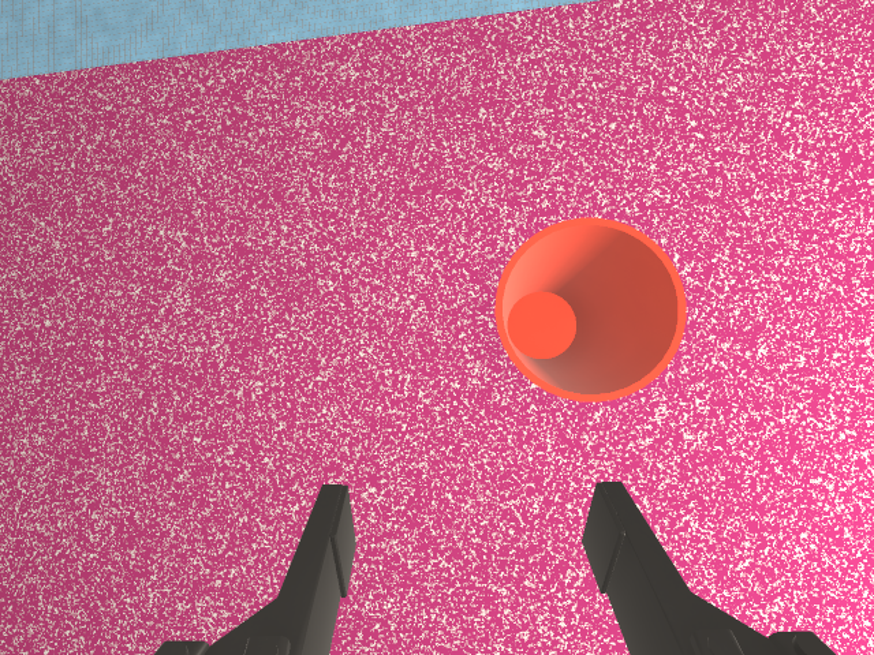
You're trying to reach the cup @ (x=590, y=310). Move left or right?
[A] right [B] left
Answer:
[A] right
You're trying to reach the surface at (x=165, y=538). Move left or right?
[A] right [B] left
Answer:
[B] left
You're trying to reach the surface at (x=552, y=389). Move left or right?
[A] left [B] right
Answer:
[B] right
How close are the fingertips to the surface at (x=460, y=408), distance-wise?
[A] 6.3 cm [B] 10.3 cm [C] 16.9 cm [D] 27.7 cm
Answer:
[C] 16.9 cm
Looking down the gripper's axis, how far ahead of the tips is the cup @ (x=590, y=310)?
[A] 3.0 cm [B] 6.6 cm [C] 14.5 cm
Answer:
[C] 14.5 cm
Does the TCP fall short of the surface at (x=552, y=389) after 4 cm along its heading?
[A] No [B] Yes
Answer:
[B] Yes
